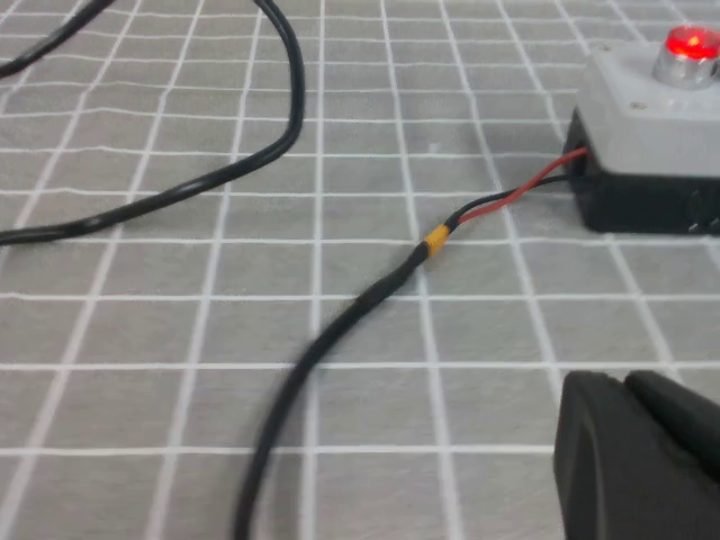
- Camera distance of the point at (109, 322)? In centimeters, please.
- 29.8 centimeters.
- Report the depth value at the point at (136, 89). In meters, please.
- 0.462 meters.
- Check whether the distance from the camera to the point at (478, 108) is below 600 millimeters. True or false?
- True.
